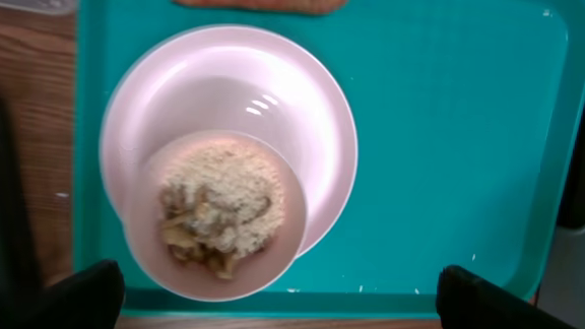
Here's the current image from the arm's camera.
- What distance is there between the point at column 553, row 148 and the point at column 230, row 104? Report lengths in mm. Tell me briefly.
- Roughly 295 mm in a straight line.
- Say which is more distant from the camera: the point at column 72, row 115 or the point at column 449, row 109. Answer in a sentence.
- The point at column 449, row 109 is more distant.
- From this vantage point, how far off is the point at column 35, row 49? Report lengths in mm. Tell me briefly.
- 222 mm, roughly.
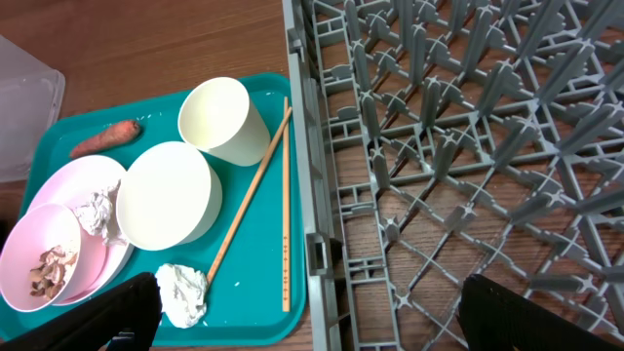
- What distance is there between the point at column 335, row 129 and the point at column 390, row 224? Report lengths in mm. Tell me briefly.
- Roughly 132 mm in a straight line.
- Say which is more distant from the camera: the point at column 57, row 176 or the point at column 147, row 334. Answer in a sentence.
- The point at column 57, row 176 is more distant.
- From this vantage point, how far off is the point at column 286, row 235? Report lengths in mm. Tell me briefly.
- 328 mm, roughly.
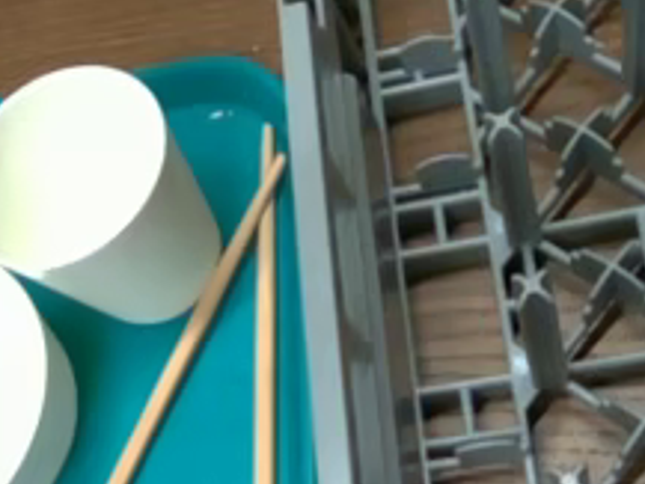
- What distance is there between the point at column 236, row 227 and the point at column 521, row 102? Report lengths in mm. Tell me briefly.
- Roughly 124 mm in a straight line.
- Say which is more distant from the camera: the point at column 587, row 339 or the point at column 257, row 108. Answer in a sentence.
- The point at column 257, row 108 is more distant.
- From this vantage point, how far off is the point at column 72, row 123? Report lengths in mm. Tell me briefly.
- 353 mm, roughly.
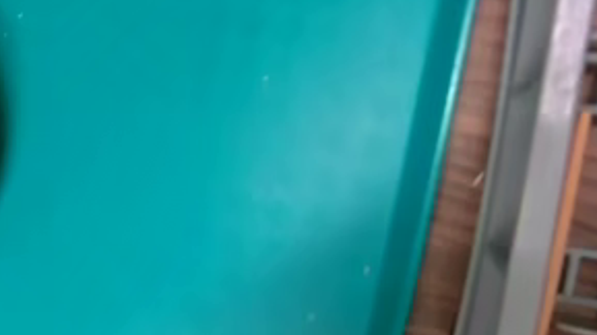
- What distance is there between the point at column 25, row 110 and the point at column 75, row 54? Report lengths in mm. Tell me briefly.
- Roughly 40 mm in a straight line.
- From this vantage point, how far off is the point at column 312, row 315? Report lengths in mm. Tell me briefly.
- 302 mm, roughly.
